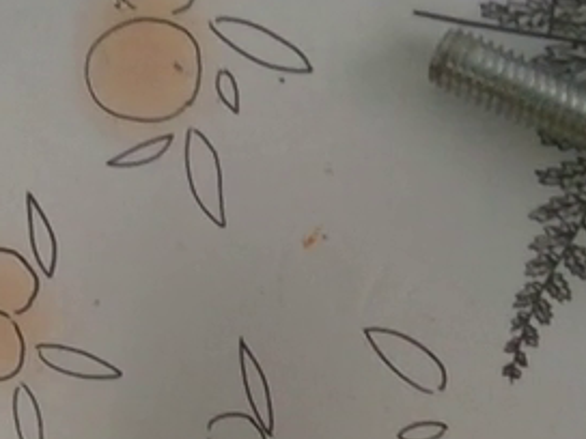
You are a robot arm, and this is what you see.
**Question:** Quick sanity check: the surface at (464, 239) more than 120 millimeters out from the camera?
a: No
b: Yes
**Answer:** a

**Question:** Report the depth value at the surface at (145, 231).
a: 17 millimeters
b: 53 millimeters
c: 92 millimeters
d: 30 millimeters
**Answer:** c

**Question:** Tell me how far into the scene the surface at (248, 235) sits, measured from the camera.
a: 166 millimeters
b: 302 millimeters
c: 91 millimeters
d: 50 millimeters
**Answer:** c

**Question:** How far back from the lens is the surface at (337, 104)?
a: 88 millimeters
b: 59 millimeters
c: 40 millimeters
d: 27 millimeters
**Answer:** a

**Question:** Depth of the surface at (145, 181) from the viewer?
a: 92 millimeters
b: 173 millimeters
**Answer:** a

